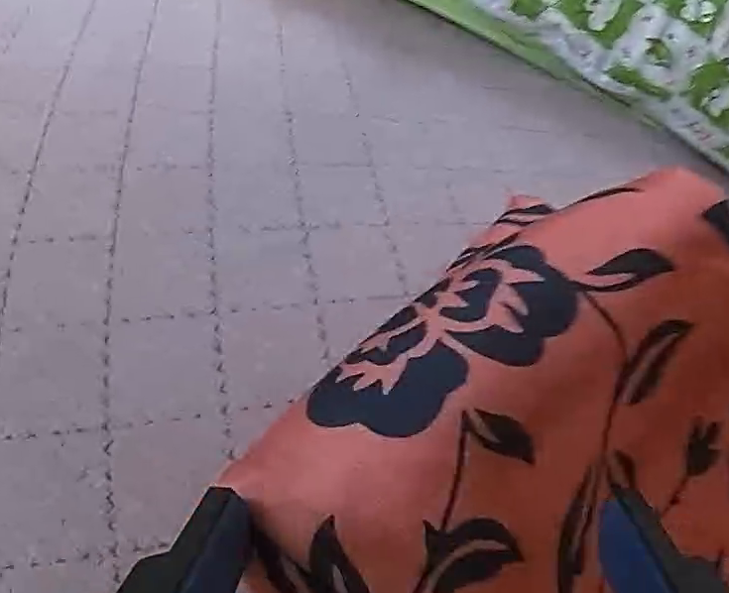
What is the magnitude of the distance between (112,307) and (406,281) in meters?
0.105

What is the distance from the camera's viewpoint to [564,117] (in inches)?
13.84

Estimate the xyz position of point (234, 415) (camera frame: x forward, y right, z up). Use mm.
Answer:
(170, -38, -34)

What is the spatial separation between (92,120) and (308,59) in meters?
0.120

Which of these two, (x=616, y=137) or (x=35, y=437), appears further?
(x=616, y=137)

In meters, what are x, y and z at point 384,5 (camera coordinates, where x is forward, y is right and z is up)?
(0.363, 0.010, 0.189)

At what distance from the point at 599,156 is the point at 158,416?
0.954 ft

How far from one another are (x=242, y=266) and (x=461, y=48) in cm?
23.6

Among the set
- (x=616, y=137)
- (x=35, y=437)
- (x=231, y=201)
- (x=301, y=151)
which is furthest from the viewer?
(x=616, y=137)

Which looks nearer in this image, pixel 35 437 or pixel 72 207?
pixel 35 437

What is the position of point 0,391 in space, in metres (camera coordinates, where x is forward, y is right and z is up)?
(0.149, -0.104, -0.025)

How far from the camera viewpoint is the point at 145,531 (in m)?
0.140

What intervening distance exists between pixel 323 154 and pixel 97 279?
113 millimetres

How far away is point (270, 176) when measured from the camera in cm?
23.6

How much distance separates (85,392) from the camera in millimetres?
158

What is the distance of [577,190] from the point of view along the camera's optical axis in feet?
1.002

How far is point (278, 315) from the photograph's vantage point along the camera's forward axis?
0.644ft

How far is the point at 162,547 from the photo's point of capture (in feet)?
0.456

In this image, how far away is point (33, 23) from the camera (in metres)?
0.255

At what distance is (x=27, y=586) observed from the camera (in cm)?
12.0

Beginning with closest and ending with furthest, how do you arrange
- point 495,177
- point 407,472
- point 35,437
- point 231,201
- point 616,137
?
point 407,472, point 35,437, point 231,201, point 495,177, point 616,137

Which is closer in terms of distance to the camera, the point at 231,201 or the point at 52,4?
the point at 231,201

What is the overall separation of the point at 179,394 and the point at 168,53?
181 millimetres
